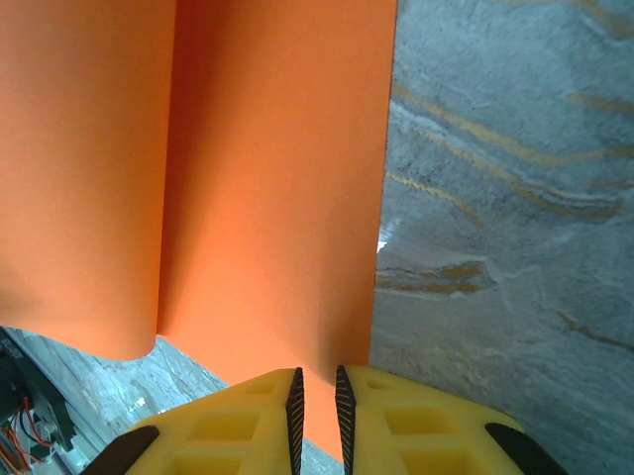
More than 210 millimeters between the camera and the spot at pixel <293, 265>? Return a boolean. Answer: False
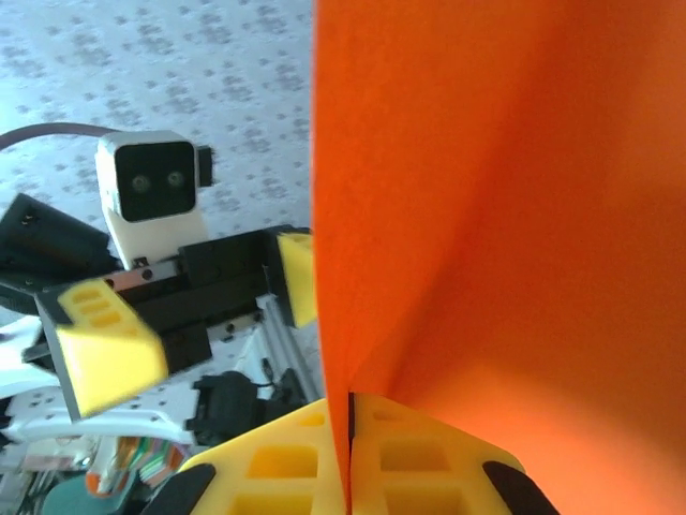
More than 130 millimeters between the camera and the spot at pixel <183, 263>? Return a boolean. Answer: True
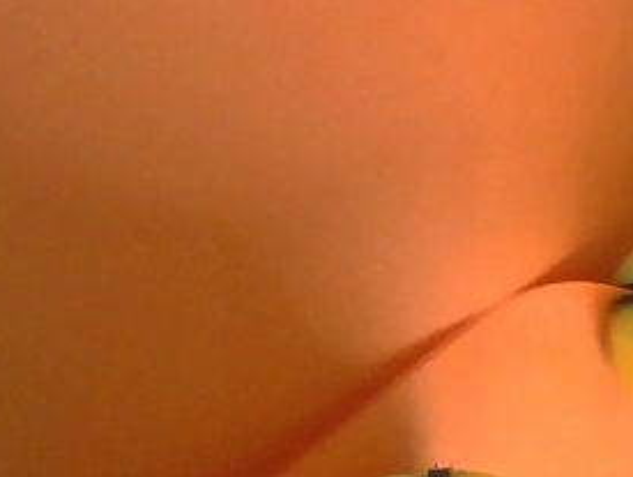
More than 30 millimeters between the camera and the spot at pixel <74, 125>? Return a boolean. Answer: True
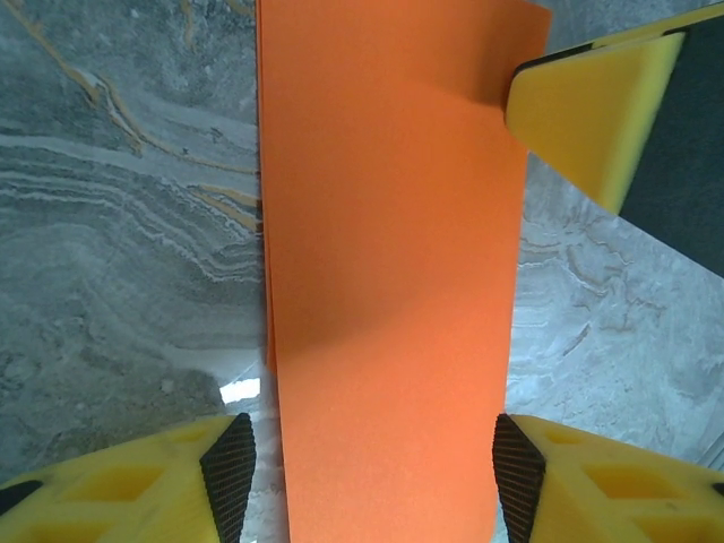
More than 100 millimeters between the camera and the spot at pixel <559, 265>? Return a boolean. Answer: True
